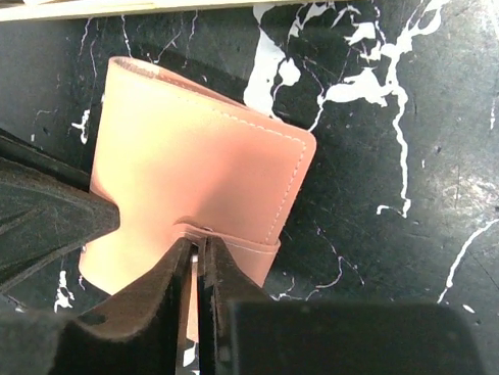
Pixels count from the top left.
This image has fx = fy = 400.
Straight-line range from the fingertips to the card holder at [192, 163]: 30 mm.
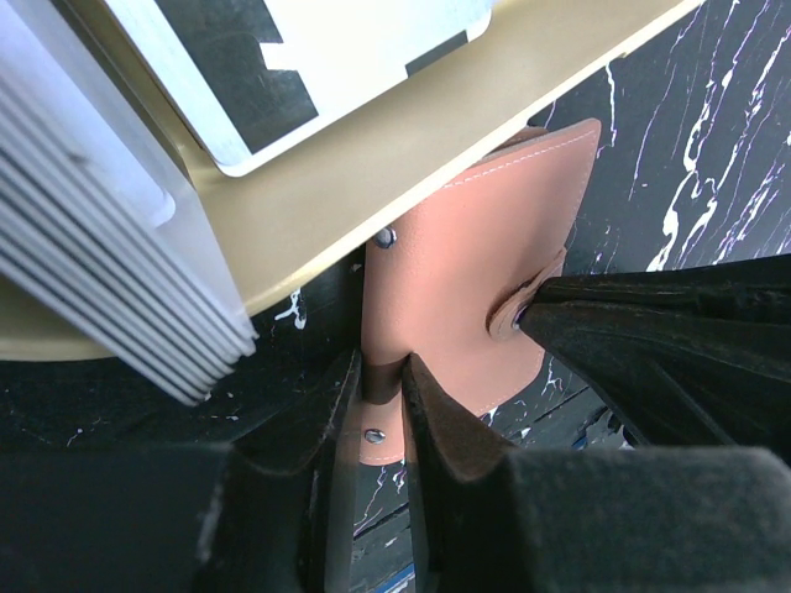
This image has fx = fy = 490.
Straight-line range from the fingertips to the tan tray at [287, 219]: 85 mm.
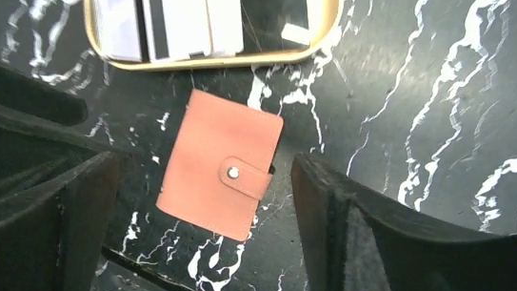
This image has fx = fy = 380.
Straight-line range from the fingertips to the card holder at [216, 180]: 150 mm.
